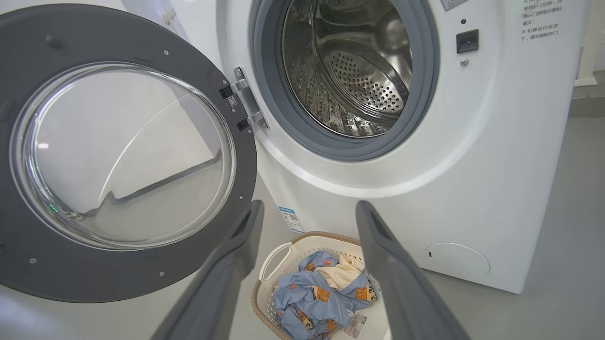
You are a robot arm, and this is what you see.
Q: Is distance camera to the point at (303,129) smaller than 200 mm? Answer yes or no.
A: No
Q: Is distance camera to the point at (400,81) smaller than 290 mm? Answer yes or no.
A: No
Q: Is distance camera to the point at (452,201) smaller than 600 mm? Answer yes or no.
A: Yes
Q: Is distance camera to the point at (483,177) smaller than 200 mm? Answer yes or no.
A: No
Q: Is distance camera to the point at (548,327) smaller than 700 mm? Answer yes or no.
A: Yes
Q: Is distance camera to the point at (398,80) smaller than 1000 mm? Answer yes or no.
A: Yes
